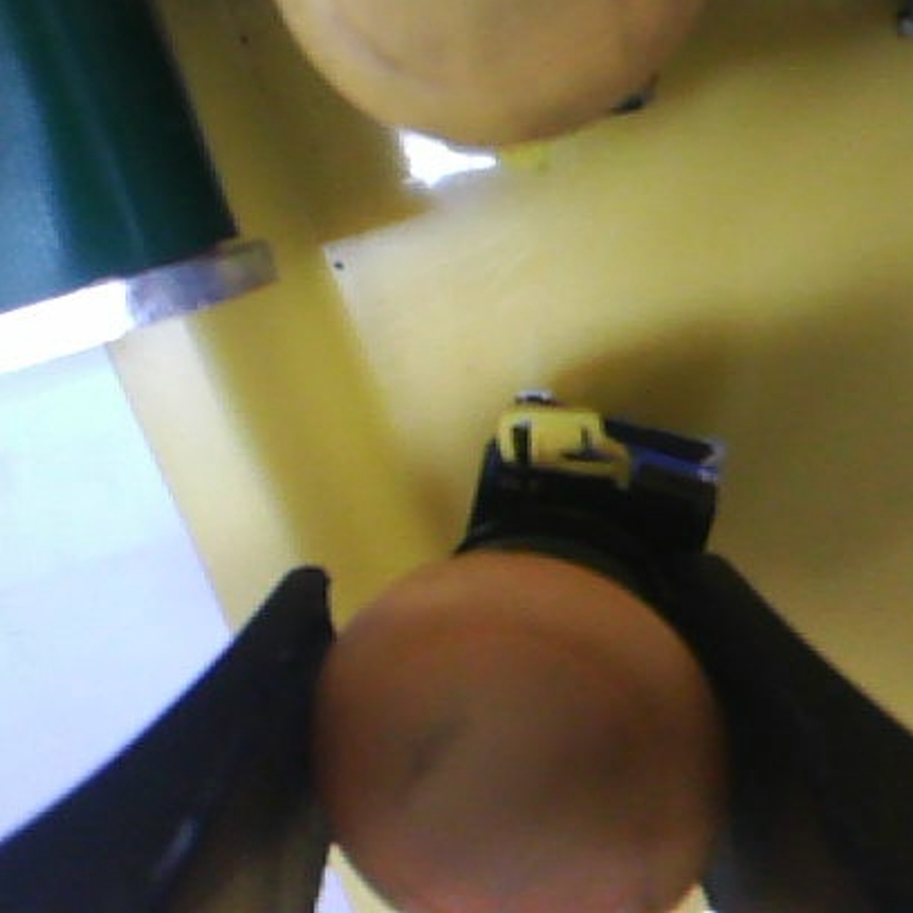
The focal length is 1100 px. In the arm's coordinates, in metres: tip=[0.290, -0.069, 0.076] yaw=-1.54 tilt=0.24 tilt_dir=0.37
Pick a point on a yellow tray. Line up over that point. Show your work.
Yellow tray: pixel (902, 268)
Where the gripper would land: (524, 651)
Offset right in the picture: about 0.054 m
Offset up in the picture: about 0.035 m
Picture right, in the arm's axes = (cos(yaw), sin(yaw)) = (cos(-1.54), sin(-1.54)) = (0.031, -1.000)
Picture up, in the arm's axes = (-sin(yaw), cos(yaw)) = (1.000, 0.031)
Move = offset right * picture right + offset up * picture up = 0.054 * (0.031, -1.000) + 0.035 * (1.000, 0.031) = (0.037, -0.053) m
Goal = tip + move = (0.290, -0.069) + (0.037, -0.053) = (0.327, -0.122) m
Length of the move = sqrt(0.037^2 + (-0.053)^2) = 0.065 m
Lined up already (within 0.02 m)? 0.065 >= 0.02, so no
